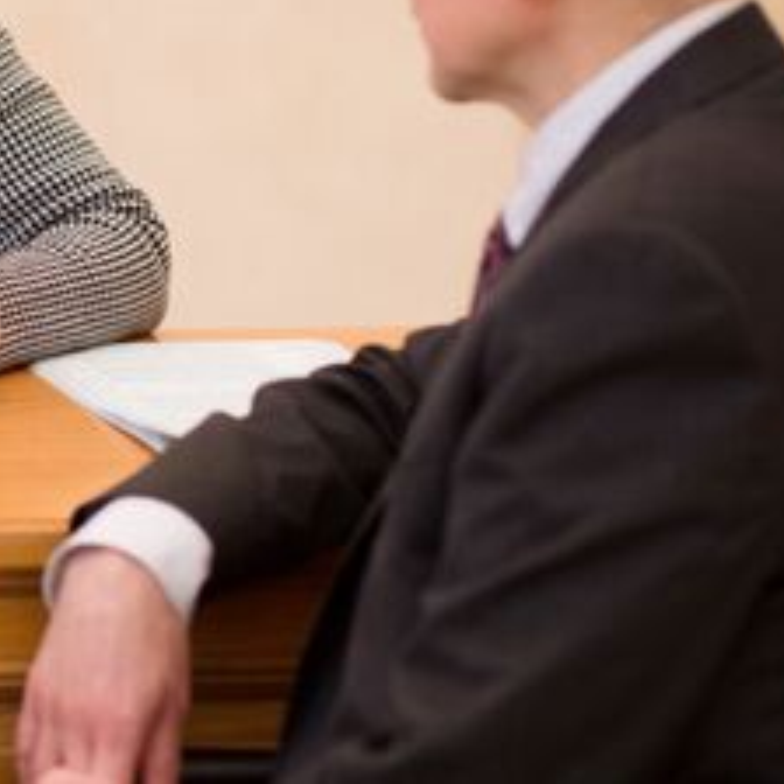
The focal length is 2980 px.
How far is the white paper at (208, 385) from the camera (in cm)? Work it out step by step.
Edge pixels: (34, 371), (351, 353)
Physical span ≈ 30.7 cm
Span in pixels = √((351 − 34)² + (371 − 353)²) = 318 px
Depth = focal length × physical span / span in pixels = 2980 × 30.7 / 318 = 287.7 cm
